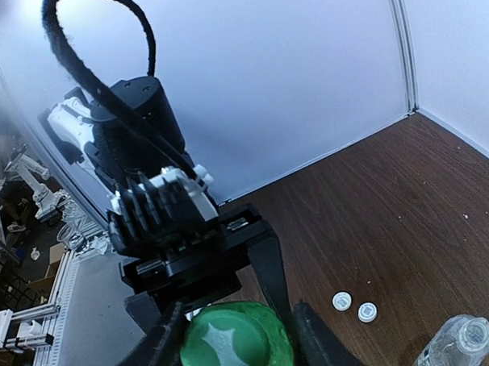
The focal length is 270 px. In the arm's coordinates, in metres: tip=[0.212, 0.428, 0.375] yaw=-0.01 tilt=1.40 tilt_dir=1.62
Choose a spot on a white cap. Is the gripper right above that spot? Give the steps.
White cap: at (368, 311)
Where the gripper would land: (239, 317)
Offset right in the image ≈ 0.084 m
Offset up in the image ≈ 0.126 m
Image right, in the arm's axes = (cos(yaw), sin(yaw)) = (cos(-0.01), sin(-0.01)) = (1.000, -0.010)
Image up, in the arm's axes = (-sin(yaw), cos(yaw)) = (0.010, 1.000)
Move = offset right × image right + offset up × image up = 0.084 × (1.000, -0.010) + 0.126 × (0.010, 1.000) = (0.085, 0.125) m
New position = tip + move = (0.212, 0.428) + (0.085, 0.125) = (0.297, 0.553) m
Distance to move = √(0.085² + 0.125²) = 0.151 m
Lined up (within 0.02 m)? 0.151 ≥ 0.02, so no
